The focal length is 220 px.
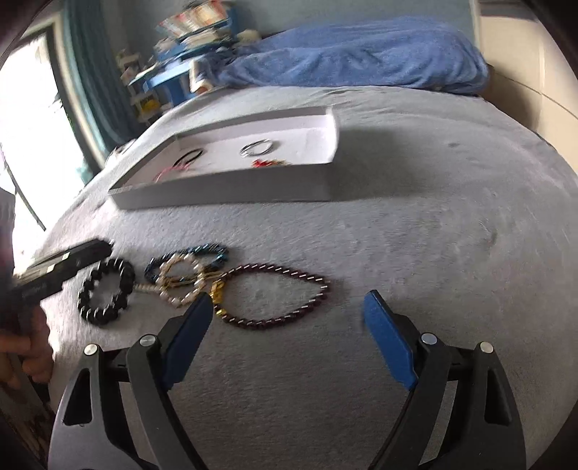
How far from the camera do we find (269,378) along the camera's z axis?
0.10 metres

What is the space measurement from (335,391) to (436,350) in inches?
2.05

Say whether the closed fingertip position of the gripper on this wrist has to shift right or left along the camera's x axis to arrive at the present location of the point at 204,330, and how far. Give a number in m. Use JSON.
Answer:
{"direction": "left", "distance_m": 0.041}

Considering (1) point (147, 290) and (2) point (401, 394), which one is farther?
(1) point (147, 290)

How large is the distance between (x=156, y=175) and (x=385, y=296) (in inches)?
14.30

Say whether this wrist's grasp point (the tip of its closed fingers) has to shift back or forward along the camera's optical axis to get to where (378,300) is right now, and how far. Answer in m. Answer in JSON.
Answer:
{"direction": "back", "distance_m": 0.032}

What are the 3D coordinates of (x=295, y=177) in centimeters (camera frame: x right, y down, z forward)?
(0.7, -4.8, 17.4)

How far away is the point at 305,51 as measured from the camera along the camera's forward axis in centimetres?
72.6

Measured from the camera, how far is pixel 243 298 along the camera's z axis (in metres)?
0.14

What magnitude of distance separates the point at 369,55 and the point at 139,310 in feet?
3.46

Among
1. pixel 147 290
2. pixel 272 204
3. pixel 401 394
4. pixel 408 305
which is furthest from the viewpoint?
pixel 272 204

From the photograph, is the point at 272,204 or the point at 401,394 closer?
the point at 401,394

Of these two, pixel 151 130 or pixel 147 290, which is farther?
pixel 151 130

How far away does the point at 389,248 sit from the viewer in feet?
0.46

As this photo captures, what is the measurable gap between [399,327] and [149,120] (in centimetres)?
244.9

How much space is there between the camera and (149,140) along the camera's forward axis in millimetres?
506

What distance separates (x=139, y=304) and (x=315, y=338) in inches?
5.25

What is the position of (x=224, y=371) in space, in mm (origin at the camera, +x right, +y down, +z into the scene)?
(-33, 72, 101)

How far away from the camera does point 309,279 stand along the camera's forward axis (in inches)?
5.36

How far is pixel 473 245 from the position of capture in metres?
0.12

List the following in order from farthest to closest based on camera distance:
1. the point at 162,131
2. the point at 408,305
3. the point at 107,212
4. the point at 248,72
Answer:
1. the point at 248,72
2. the point at 162,131
3. the point at 107,212
4. the point at 408,305

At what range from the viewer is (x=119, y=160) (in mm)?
447

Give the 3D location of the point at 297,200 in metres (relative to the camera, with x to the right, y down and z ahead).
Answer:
(0.009, -0.032, 0.192)

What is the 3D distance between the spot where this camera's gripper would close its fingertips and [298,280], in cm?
1.4

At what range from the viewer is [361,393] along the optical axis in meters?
0.08

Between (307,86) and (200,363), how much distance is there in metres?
0.98

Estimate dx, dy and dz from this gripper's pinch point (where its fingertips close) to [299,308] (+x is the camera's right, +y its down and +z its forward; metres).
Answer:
(0.006, 0.004, -0.007)
